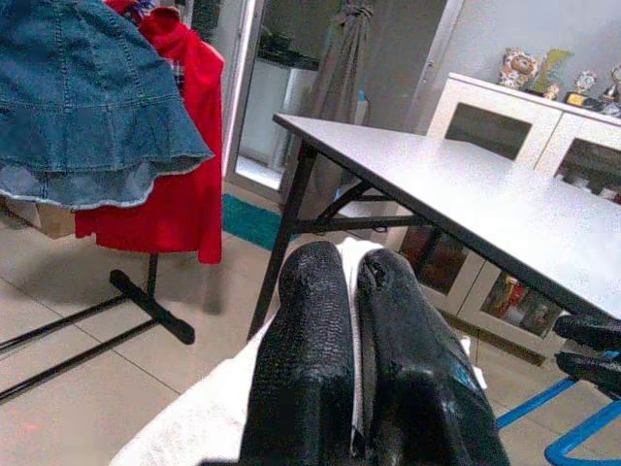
what is distance of the spot at pixel x=150, y=146 to the camera
about 76.9 cm
In terms of distance to the camera, which is greater: the spot at pixel x=106, y=69 or the spot at pixel x=456, y=111?
the spot at pixel x=456, y=111
What depth does the camera see the spot at pixel x=106, y=230 at?
about 94.8 cm
Checking: how far is the spot at pixel x=69, y=49 from my camera right now?
about 69.2 cm
please estimate depth for the spot at pixel x=51, y=53
about 68.9 cm
